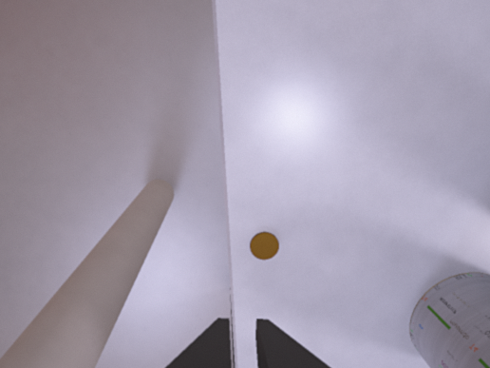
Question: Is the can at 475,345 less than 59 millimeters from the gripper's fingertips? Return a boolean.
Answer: False

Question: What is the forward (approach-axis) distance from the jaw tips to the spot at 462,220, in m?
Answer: About 0.085 meters

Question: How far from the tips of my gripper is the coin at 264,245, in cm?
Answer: About 8.3 centimeters

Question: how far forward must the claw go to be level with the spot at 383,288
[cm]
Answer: About 8.3 centimeters

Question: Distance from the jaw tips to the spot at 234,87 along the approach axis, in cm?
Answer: About 8.8 centimeters

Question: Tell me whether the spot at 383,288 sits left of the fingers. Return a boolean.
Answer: False

